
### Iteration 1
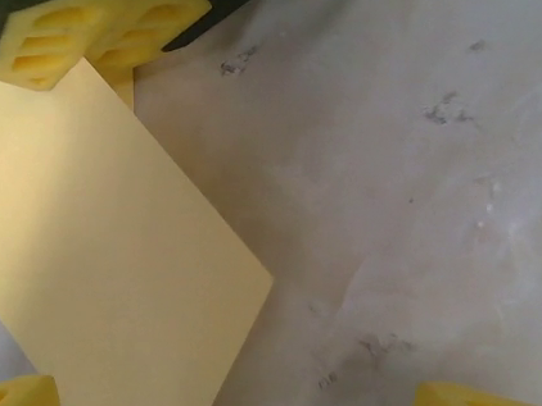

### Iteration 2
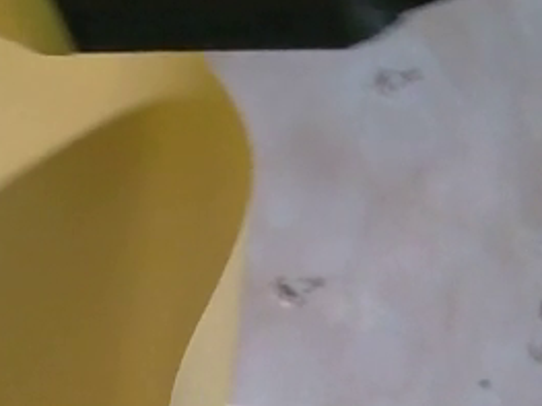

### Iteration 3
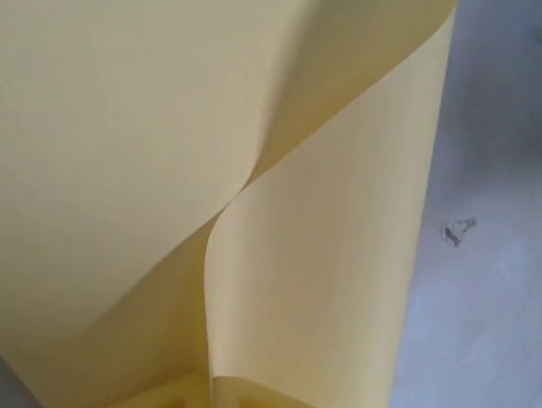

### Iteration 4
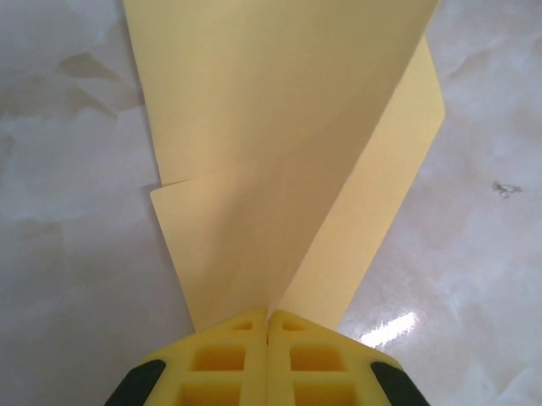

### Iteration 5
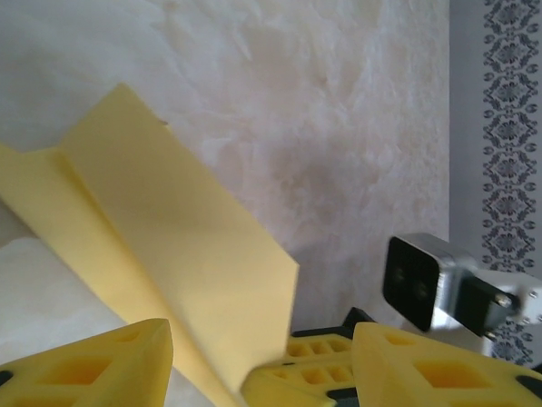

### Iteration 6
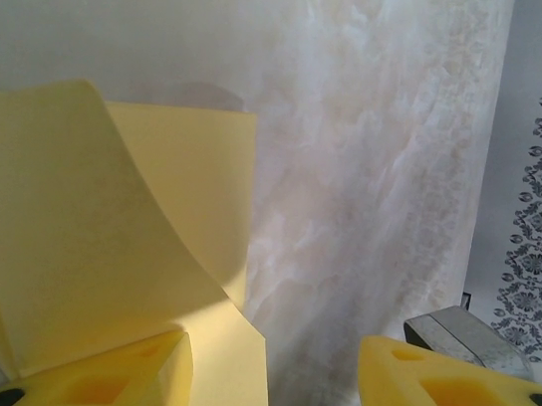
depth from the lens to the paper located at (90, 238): Around 7.4 cm.
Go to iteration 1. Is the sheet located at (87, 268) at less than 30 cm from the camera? yes
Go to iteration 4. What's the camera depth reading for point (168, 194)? The camera is 9.5 cm from point (168, 194).
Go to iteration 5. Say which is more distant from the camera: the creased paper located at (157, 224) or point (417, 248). Point (417, 248), it's more distant.
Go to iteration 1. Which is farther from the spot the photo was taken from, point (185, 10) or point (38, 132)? Point (38, 132), it's more distant.
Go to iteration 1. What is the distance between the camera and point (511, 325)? Looks like 11.1 cm.
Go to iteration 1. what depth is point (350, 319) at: It's about 12.2 cm away.
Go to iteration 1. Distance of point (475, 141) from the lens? Around 11.7 cm.
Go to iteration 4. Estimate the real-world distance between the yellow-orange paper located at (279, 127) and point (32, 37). Somewhere around 7.4 cm.
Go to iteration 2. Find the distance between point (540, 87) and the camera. Its depth is about 21.7 cm.
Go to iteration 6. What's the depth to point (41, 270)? Somewhere near 6.8 cm.
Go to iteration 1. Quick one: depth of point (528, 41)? 11.6 cm, roughly.
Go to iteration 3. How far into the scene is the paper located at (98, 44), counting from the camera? That's 7.7 cm.
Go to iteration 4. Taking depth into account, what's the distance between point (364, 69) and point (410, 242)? About 6.0 cm.
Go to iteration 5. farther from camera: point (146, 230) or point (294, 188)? Probably point (294, 188).
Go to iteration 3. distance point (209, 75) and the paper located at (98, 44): Looks like 1.8 cm.
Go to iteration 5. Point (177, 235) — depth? I'd estimate 12.8 cm.
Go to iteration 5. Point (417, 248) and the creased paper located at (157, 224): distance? Approximately 12.9 cm.
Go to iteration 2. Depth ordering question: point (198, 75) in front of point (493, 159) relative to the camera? yes
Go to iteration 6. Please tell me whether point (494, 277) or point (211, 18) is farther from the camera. It would be point (494, 277).
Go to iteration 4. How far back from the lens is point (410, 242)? It's 10.9 cm away.
